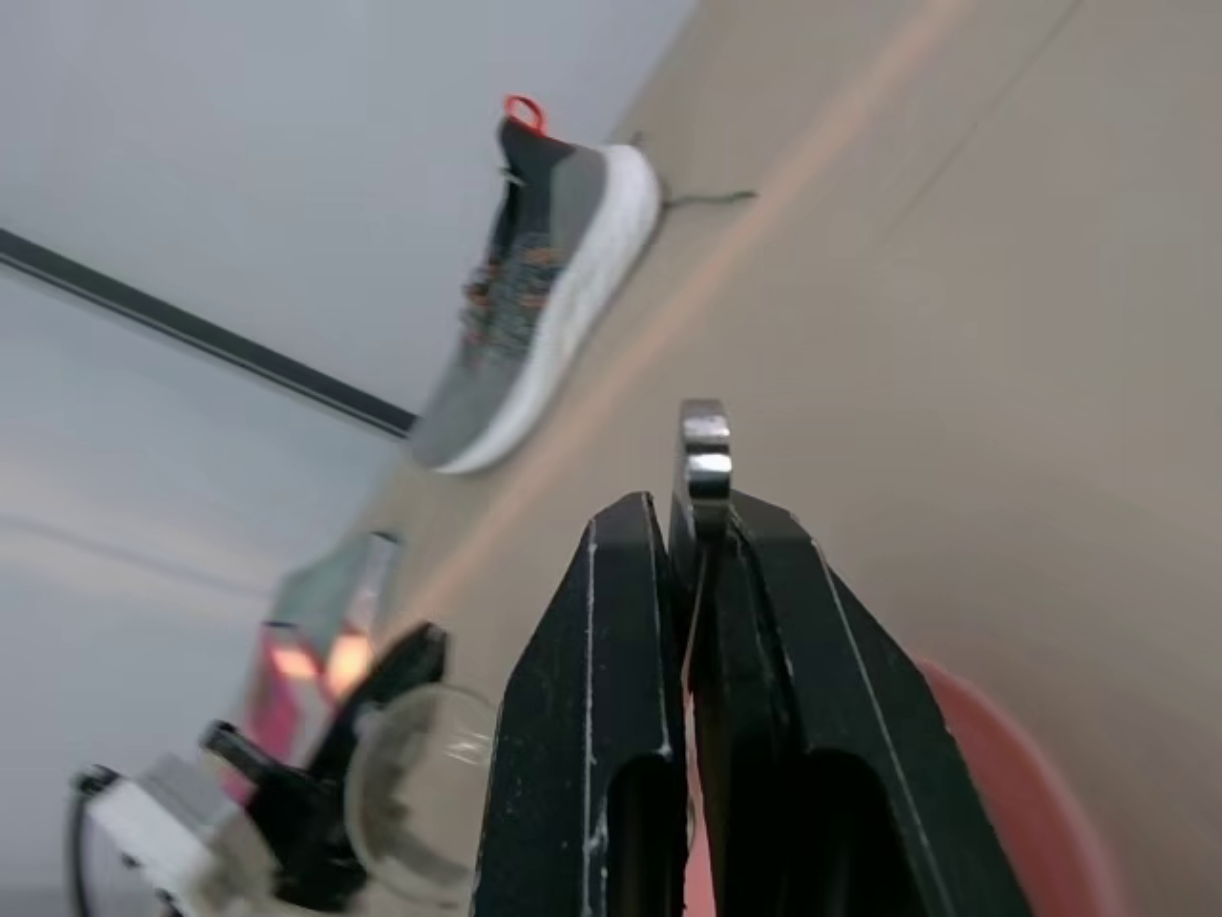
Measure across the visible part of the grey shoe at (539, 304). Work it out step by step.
True span ≈ 22.4 cm
Edge pixels: (492, 463), (586, 148)
Span in the image = √((586 − 492)² + (463 − 148)²) = 329 px
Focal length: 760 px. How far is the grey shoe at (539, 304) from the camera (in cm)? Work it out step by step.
Depth = focal length × true span ÷ span in the image = 760 × 22.4 ÷ 329 = 51.7 cm
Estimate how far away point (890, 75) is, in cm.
37.5
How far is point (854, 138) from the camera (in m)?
0.38
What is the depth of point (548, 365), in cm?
51.8
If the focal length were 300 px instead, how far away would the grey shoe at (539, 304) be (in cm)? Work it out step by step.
Depth = focal length × true span ÷ span in the image = 300 × 22.4 ÷ 329 = 20.4 cm
